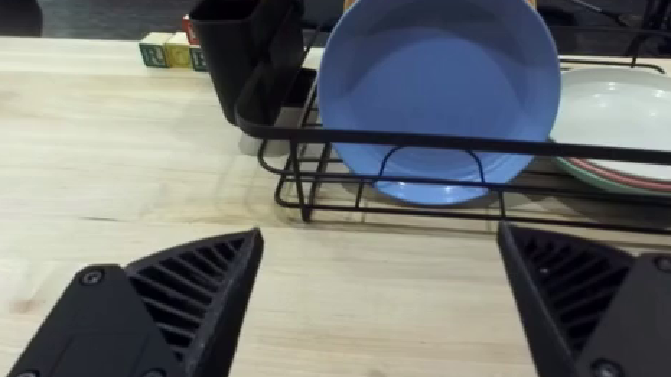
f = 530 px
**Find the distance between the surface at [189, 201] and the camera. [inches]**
17.3 in

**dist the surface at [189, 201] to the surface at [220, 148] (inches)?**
2.9 in

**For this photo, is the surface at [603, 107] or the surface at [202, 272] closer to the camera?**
the surface at [202, 272]

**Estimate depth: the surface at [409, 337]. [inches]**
13.1 in

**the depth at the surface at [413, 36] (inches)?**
15.1 in

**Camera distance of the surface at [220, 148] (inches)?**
19.5 in

